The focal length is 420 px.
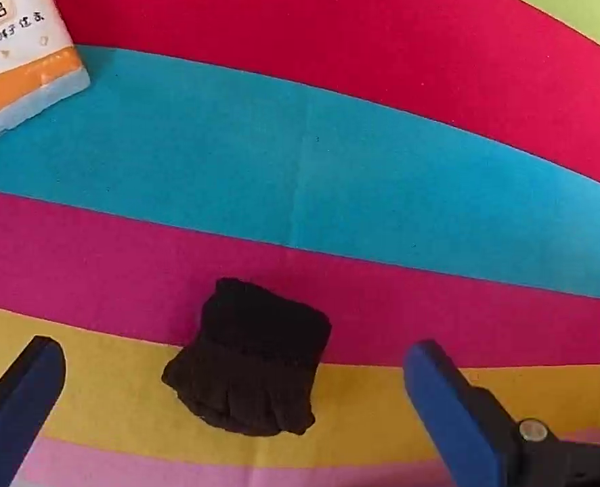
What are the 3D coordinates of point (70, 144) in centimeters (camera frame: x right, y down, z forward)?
(-7.6, -3.3, 12.1)

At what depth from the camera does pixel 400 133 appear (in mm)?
156

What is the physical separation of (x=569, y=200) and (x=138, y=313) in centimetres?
20.1

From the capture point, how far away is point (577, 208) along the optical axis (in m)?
0.18

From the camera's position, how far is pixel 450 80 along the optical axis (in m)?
0.16

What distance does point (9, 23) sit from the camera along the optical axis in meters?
0.10

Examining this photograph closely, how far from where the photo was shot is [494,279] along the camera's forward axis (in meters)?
0.17

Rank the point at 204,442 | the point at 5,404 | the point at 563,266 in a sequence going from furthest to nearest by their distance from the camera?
the point at 563,266 > the point at 204,442 > the point at 5,404

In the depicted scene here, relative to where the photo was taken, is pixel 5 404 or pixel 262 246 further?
pixel 262 246

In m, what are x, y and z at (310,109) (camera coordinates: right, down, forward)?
(0.005, -0.049, 0.146)

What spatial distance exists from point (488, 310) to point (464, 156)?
0.07m

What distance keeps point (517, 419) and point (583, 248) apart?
0.09 metres

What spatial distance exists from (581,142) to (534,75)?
4.5cm

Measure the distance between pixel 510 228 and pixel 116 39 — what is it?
17.9cm

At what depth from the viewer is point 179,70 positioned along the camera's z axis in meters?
0.13

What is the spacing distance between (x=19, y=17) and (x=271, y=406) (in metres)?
0.15

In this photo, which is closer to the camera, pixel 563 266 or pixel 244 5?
pixel 244 5

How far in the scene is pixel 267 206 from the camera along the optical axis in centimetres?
14.0

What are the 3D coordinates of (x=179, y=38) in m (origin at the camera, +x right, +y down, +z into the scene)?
(-0.042, -0.074, 0.133)

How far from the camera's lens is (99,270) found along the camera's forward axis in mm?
122

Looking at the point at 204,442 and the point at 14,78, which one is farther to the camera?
the point at 204,442

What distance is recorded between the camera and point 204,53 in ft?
0.44

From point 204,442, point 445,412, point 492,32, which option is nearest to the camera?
point 445,412
